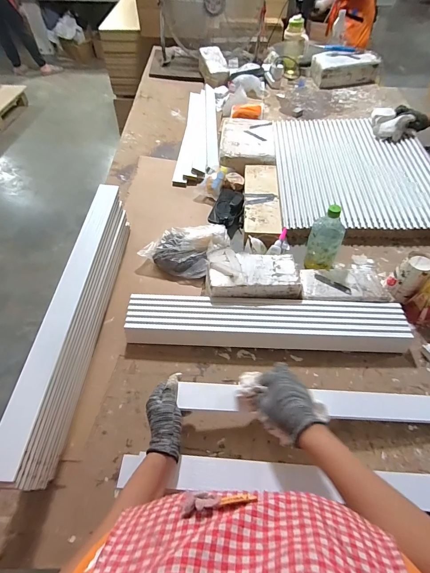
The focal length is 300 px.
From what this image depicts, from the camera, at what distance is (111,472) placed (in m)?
0.573

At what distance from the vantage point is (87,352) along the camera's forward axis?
677 millimetres

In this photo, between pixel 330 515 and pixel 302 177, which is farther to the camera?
pixel 302 177

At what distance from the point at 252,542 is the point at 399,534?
0.241 meters

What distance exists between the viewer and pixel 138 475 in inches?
17.97

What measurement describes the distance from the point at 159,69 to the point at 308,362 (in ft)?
6.096

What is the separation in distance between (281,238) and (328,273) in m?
0.163

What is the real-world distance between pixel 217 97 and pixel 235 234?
0.955 meters

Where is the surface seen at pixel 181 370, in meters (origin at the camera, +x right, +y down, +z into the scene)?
(-0.076, 0.192, 0.695)

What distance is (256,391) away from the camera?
1.833 ft

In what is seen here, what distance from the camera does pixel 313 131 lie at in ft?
4.167

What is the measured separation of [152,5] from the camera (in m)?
1.847

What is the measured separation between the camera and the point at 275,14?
1.873m

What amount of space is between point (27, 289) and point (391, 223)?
2095mm

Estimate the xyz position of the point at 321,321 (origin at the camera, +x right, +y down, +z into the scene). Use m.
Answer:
(0.256, 0.085, 0.731)

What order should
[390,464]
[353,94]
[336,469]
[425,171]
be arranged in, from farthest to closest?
1. [353,94]
2. [425,171]
3. [390,464]
4. [336,469]

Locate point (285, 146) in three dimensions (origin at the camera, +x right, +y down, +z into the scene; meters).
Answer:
(0.273, -0.542, 1.179)

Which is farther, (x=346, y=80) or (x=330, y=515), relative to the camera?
(x=346, y=80)

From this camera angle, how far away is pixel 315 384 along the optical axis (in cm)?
67.6

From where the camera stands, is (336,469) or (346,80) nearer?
(336,469)

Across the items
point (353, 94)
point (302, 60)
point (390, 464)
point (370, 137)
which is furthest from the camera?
point (302, 60)

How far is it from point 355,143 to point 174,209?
77.1 centimetres

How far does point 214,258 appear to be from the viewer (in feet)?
2.477
